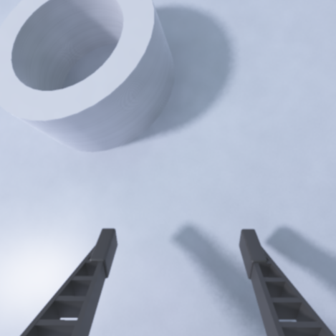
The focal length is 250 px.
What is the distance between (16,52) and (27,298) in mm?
157

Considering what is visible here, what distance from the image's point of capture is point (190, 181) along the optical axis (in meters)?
0.158

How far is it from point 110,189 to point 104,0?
0.124m

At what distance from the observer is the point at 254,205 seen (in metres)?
0.144

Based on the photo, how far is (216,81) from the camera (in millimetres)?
175

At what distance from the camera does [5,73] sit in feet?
0.523

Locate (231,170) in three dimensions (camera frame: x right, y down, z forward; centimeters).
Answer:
(3.9, 0.2, 15.3)

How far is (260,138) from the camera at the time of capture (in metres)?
0.154

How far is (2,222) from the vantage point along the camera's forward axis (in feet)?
0.609

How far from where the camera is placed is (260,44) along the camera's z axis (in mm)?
174

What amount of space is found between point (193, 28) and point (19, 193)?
7.02 inches

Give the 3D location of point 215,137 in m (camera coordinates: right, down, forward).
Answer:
(0.030, -0.019, 0.162)

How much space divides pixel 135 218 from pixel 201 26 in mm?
150

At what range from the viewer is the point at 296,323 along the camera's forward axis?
0.265 feet

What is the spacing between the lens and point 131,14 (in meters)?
0.147

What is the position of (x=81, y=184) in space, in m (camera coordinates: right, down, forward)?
(-0.059, 0.011, 0.178)
